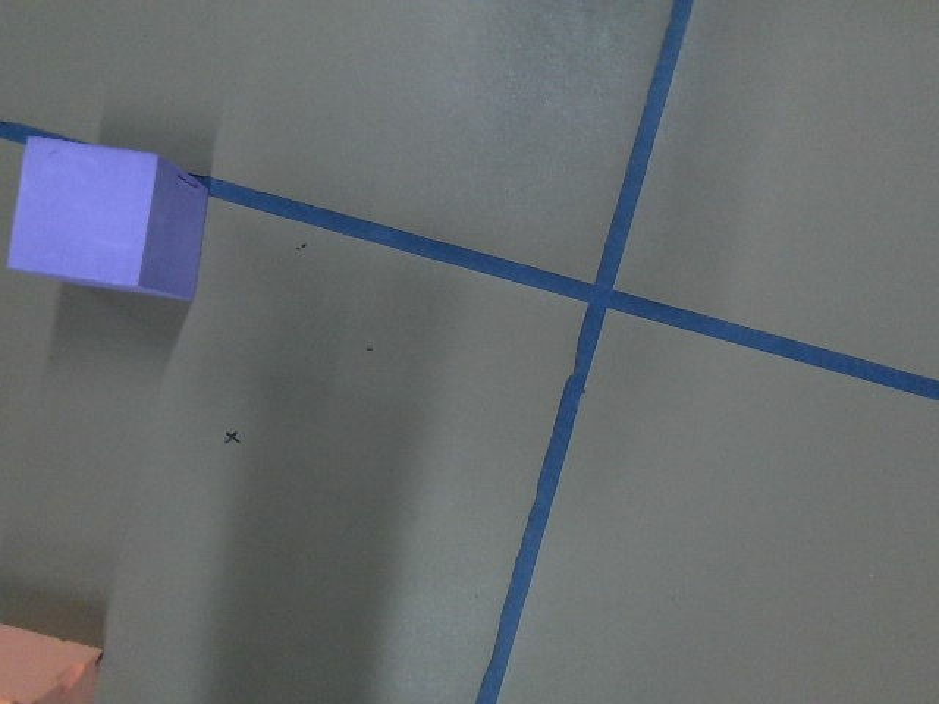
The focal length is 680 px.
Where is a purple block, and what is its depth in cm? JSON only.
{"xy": [112, 219], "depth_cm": 29.7}
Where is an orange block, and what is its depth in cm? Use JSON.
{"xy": [44, 671], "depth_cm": 32.0}
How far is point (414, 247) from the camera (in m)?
0.359
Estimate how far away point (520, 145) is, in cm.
36.2
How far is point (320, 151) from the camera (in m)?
0.360
